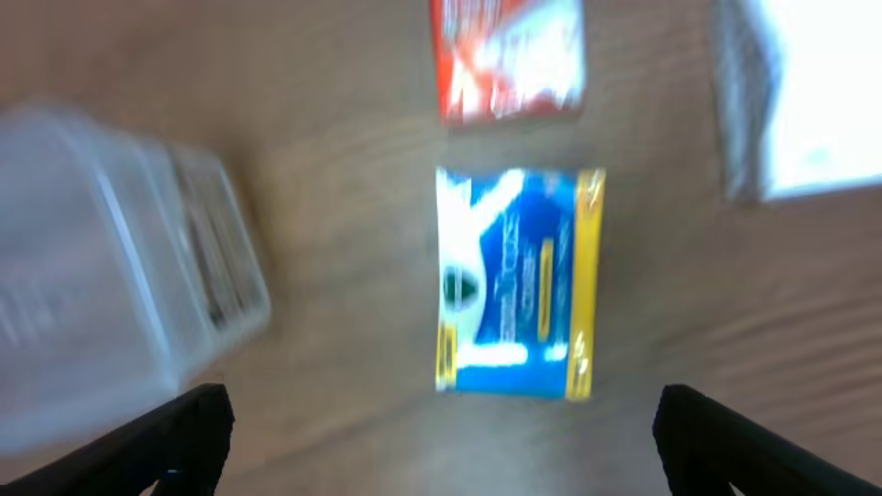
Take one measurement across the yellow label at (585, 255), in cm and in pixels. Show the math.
Actual span ≈ 11.6 cm
Opposite edges: (577, 399), (591, 171)
Apparent span = √((591 - 577)² + (399 - 171)²) = 228 px
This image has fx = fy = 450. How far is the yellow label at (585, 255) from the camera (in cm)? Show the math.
Depth = focal length × actual span / apparent span = 450 × 11.6 / 228 = 22.9 cm
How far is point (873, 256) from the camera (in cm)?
22.2
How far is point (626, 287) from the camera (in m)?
0.244
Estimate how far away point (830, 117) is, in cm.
18.5
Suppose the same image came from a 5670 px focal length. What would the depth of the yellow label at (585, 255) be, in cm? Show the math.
Depth = focal length × actual span / apparent span = 5670 × 11.6 / 228 = 288.5 cm
